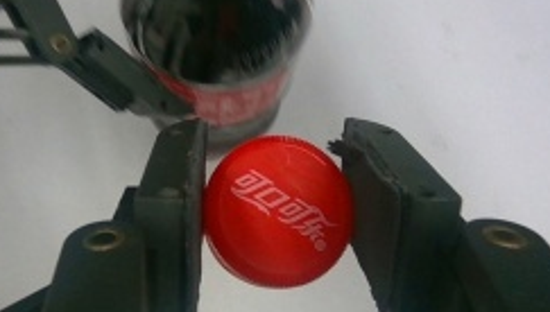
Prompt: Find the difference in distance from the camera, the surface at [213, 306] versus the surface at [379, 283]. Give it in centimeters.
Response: 18.1 cm

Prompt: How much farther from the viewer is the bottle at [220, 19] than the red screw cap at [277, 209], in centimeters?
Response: 4.2 cm

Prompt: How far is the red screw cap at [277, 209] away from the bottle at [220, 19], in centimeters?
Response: 6.4 cm

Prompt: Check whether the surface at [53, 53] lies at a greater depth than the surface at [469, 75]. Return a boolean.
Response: False

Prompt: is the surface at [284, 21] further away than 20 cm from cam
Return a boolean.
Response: False

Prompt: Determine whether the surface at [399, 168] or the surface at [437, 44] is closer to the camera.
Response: The surface at [399, 168]

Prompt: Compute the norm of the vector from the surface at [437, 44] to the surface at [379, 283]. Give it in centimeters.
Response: 26.2 cm

